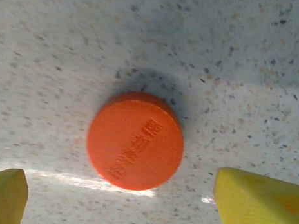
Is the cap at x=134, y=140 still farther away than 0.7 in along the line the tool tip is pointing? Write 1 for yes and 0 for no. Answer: 1
